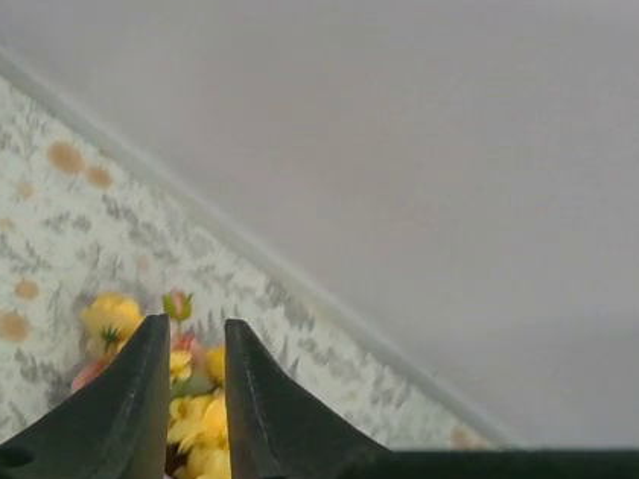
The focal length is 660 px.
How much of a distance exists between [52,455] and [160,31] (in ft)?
1.97

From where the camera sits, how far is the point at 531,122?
0.62 m

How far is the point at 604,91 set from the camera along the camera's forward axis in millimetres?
595

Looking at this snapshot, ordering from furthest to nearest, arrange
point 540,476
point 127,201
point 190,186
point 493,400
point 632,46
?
point 493,400
point 190,186
point 127,201
point 632,46
point 540,476

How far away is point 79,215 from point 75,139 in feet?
0.31

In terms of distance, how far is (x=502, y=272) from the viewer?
756 millimetres

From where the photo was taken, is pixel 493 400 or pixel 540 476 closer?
pixel 540 476

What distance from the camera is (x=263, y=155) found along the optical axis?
0.69 meters

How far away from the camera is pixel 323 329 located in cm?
80.2

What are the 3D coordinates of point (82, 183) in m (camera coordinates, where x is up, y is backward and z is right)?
(0.059, -0.647, -0.245)

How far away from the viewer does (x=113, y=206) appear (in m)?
0.66

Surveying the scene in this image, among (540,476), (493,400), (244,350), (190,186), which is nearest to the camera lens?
(540,476)

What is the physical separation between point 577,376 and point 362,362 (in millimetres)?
262

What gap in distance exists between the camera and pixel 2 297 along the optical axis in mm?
530

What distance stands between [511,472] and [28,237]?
60.9 cm

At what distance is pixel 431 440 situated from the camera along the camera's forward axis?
2.770 ft

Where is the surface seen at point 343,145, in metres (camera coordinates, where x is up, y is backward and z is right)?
(0.095, -0.672, 0.020)

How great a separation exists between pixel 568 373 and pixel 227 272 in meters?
0.44

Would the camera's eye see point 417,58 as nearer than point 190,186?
Yes

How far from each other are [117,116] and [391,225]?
0.32m

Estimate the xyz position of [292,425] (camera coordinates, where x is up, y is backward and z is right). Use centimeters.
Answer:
(-2.4, -8.7, -0.4)

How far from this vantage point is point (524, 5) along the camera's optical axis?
554mm
